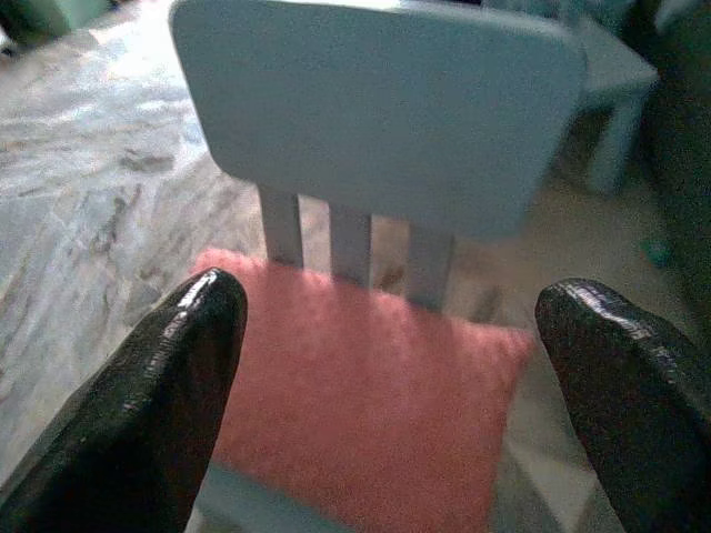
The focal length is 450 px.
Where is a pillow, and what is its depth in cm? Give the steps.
Pixel: (367, 411)
Opposite edges: (308, 505), (371, 291)
Apparent span = sqrt((371 - 308)^2 + (505 - 291)^2) = 223 px
Real span: about 22.0 cm
Depth = focal length * real span / apparent span = 450 * 22.0 / 223 = 44.4 cm
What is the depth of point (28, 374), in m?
0.94
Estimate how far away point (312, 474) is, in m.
0.40
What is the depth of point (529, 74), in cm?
31.8
